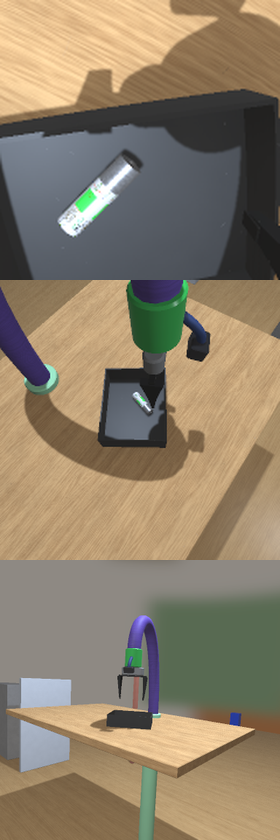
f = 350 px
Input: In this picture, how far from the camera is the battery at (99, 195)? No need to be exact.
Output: 9 inches
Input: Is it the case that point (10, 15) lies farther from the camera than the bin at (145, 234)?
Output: nope
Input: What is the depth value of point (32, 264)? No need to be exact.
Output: 10 inches
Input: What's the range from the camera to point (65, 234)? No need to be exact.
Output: 10 inches
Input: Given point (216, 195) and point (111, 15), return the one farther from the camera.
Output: point (216, 195)
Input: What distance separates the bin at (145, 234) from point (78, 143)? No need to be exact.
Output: 3 inches
